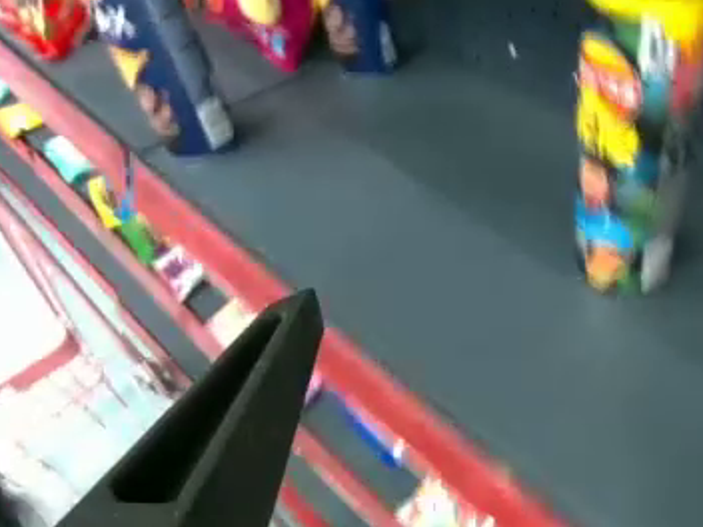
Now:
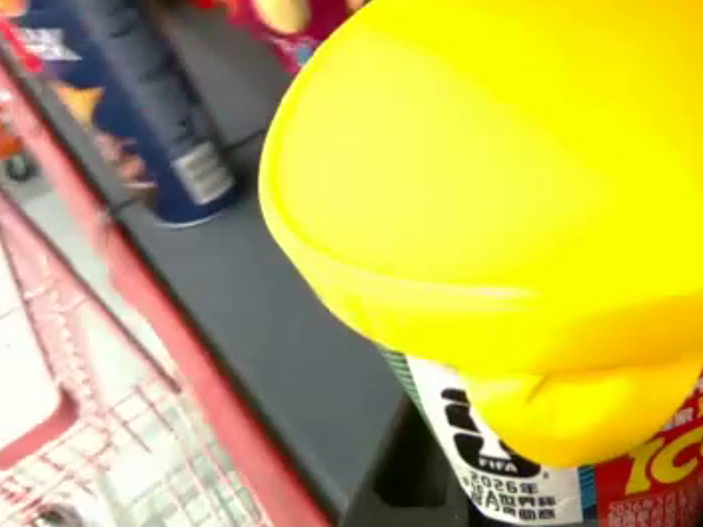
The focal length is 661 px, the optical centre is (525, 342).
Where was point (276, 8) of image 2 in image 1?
[255, 5]
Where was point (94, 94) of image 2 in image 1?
[141, 59]
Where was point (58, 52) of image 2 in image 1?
[120, 27]
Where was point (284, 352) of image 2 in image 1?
[290, 238]
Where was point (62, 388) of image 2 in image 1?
[67, 327]
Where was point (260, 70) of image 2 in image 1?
[242, 57]
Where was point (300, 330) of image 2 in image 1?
[300, 225]
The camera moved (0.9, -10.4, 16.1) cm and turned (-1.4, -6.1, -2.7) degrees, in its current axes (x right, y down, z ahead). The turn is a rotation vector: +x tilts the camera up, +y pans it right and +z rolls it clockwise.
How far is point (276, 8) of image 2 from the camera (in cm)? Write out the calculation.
In image 1: (255, 5)
Lens distortion: small
Without the rotation = (255, 5) rotated by (1.4, 6.1, 2.7) degrees = (347, -14)
Shift in x = 347 - 276 = 71 px
Pixels from centre = 347 - 525 = -178 px
Depth = (focal length * move right - pixels from centre * move ahead) / shift = (661 * 0.9 - (-178) * 16.1) / 71 = (594.9 - (-2865.8)) / 71 = 3460.7 / 71 = 48.7 cm
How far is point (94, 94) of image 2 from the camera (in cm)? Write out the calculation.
In image 1: (141, 59)
Lens distortion: small
Without the rotation = (141, 59) rotated by (1.4, 6.1, 2.7) degrees = (240, 40)
Shift in x = 240 - 94 = 146 px
Pixels from centre = 240 - 525 = -285 px
Depth = (focal length * move right - pixels from centre * move ahead) / shift = (661 * 0.9 - (-285) * 16.1) / 146 = (594.9 - (-4588.5)) / 146 = 5183.4 / 146 = 35.5 cm
